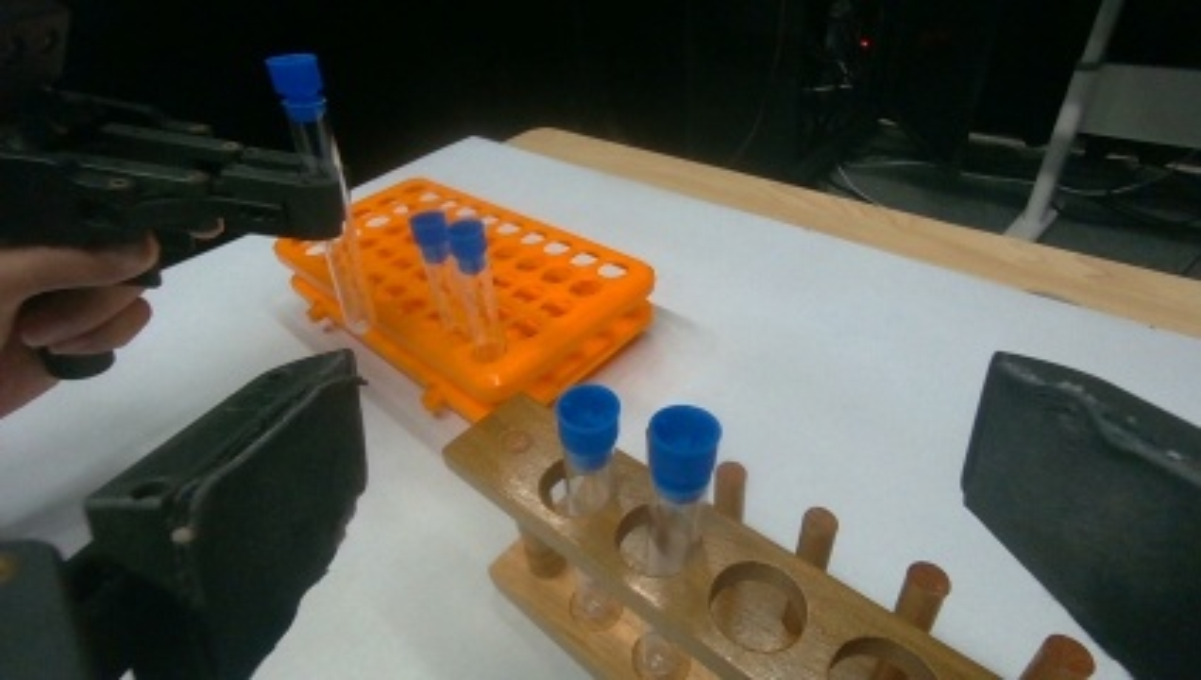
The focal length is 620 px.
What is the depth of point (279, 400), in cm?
7.2
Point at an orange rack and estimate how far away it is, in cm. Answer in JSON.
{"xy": [573, 287], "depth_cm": 33.6}
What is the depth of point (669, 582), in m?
0.154
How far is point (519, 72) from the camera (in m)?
1.581
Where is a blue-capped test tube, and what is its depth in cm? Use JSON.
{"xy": [468, 242], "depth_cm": 25.1}
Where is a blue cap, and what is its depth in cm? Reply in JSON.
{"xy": [686, 429], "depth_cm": 14.6}
